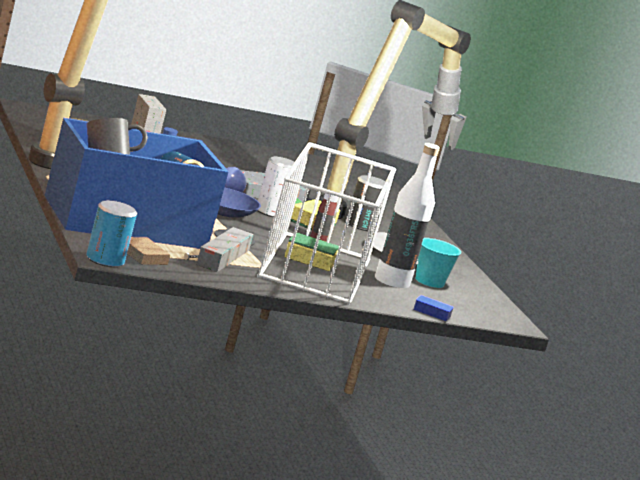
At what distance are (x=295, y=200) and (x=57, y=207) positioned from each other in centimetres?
63.8

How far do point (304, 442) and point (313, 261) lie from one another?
138.4 centimetres

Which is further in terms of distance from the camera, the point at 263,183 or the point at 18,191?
the point at 18,191

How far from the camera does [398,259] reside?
13.251 feet

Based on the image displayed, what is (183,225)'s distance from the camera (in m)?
3.91

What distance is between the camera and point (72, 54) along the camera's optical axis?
411.9cm

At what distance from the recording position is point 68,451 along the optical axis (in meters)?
4.86

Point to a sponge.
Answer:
[306, 252]

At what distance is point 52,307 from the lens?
578.5 centimetres

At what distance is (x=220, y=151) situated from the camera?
4.71m

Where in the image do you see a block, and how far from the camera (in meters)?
(433, 308), 3.930 meters

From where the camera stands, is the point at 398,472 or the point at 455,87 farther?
the point at 398,472

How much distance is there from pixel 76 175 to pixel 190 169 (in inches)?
8.94

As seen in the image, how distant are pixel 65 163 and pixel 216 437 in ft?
4.86

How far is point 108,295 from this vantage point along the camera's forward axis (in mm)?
6012

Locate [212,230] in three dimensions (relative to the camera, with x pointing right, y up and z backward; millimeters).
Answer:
(-217, 19, -3939)

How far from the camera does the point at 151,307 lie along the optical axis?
6.01 meters

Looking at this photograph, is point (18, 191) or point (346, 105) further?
point (18, 191)

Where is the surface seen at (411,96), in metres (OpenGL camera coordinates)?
(0.277, 0.435, -5.921)
